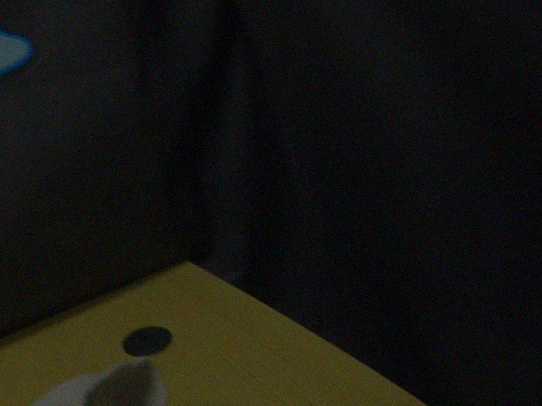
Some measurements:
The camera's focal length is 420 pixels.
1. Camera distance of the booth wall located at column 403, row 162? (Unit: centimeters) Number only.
58.7
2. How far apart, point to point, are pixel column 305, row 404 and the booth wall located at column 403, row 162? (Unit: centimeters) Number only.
40.9
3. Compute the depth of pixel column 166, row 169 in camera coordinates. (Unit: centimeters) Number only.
53.6
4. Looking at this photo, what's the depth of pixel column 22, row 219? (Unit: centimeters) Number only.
39.8
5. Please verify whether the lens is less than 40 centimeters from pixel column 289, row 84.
No
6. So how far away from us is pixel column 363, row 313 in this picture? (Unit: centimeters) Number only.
68.5
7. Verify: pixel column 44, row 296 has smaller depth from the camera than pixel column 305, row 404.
No
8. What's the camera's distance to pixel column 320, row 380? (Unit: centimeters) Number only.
34.6
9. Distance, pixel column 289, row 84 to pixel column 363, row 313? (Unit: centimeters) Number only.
42.8
